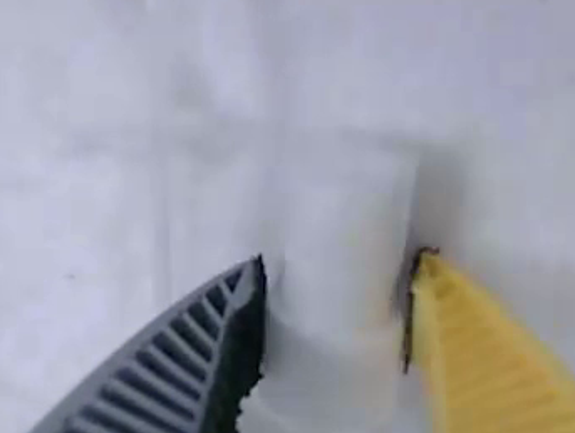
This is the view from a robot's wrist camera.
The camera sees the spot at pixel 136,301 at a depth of 16.0 centimeters.
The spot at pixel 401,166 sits 13.7 centimeters from the camera.
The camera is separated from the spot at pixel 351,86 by 13.3 centimeters.
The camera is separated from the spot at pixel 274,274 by 13.6 centimeters.
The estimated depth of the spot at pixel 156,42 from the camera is 13.5 centimeters.
